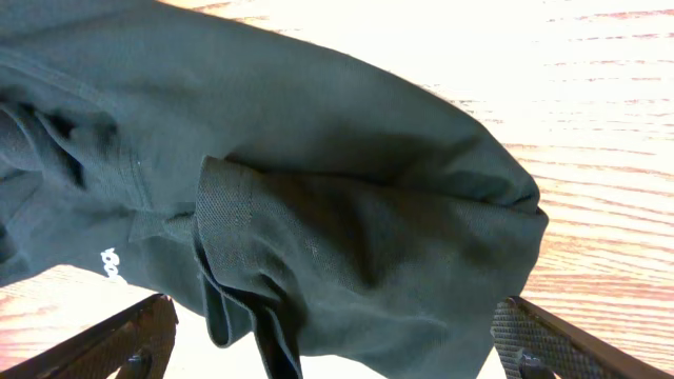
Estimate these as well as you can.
In this picture, the black garment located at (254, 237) is left of the gripper or right? Aligning the TCP with the black garment requires a shift to the left.
how far forward must the claw go to be level with the black garment The remaining forward travel before the fingers are even with the black garment is 0.05 meters.
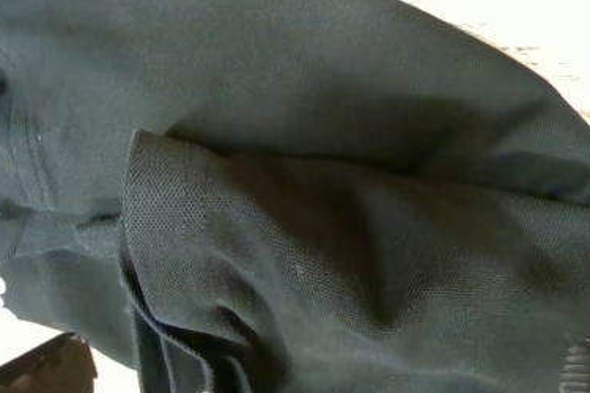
In this picture, the black garment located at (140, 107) is left of the gripper or right? Aligning the TCP with the black garment requires a shift to the left.
how far forward must the claw go to be level with the black garment The remaining forward travel before the fingers are even with the black garment is 0.10 meters.
